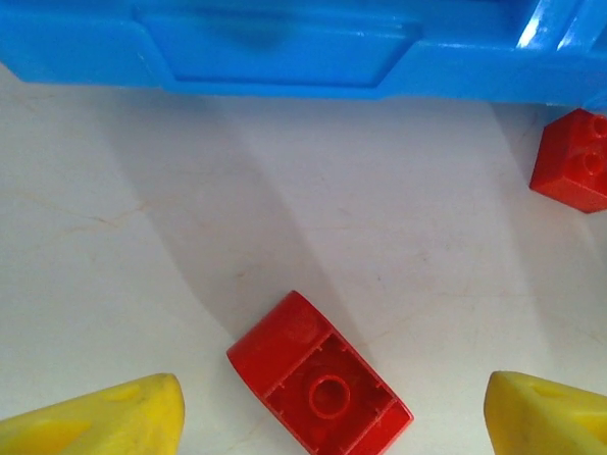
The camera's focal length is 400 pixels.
How far forward until the jaws are level with the red lego at (293,359)? Moving straight along its axis, the tool tip reaches the level of the red lego at (293,359) after 0.029 m.
Determine the lateral and vertical displacement of the end effector required to align it with the blue tray at (552,51) in the tool frame. The sideways and vertical offset from the gripper's axis to the blue tray at (552,51) is 0.064 m to the right and 0.072 m up.
Is the red lego at (293,359) on the gripper's right or left side? Compared with the jaws, the red lego at (293,359) is off to the left.
What's the approach-axis offset to the blue tray at (552,51) from the fingertips? Measured along the approach axis, the fingertips are short of the blue tray at (552,51) by 0.060 m.
